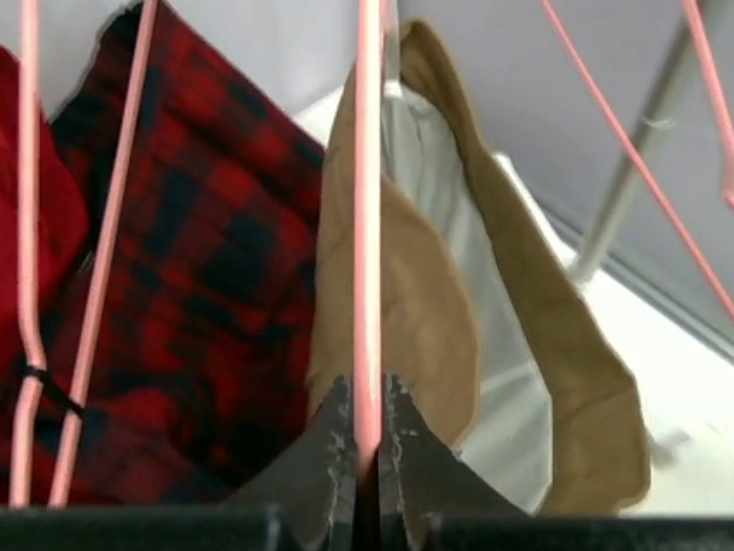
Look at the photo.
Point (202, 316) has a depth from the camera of 56.7 centimetres.
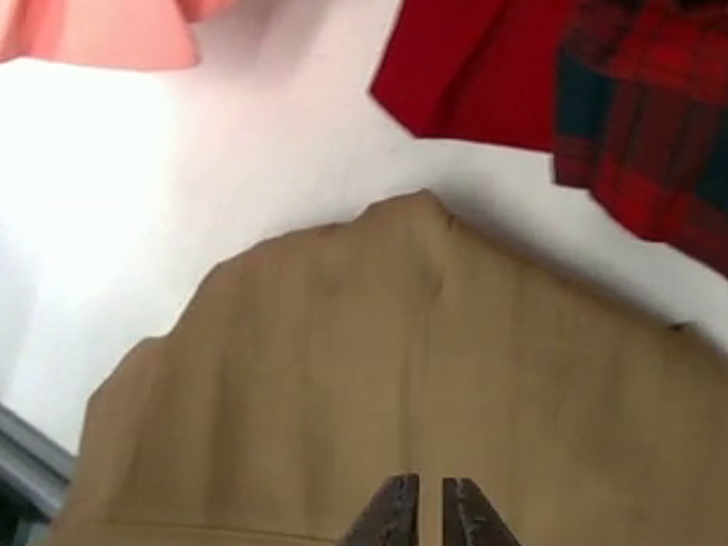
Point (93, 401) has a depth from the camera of 45.5 centimetres.
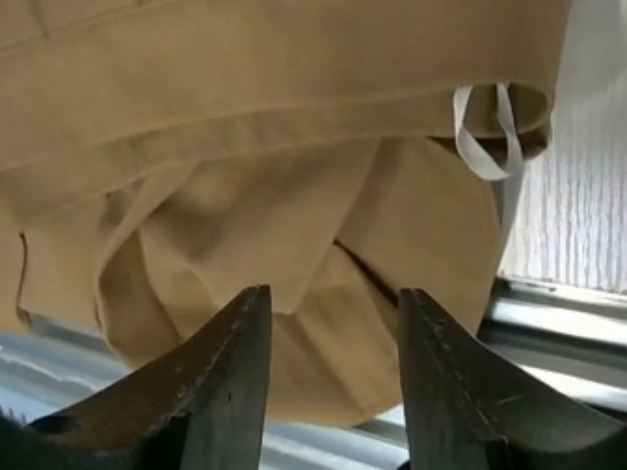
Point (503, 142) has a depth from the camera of 23.4 centimetres.
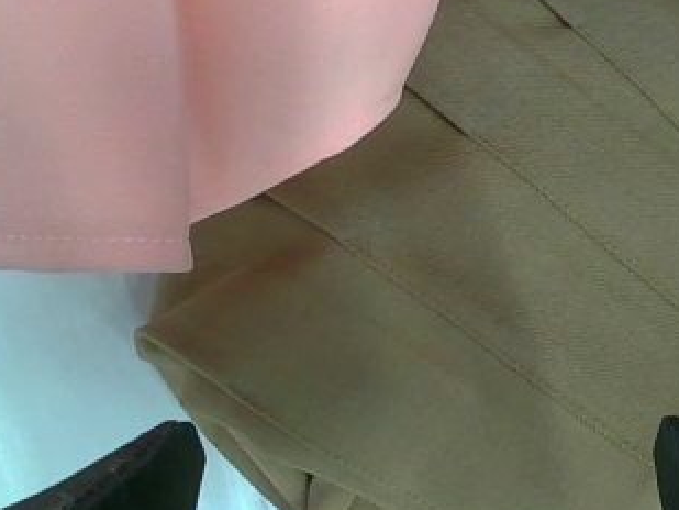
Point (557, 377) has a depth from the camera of 20.9 centimetres.
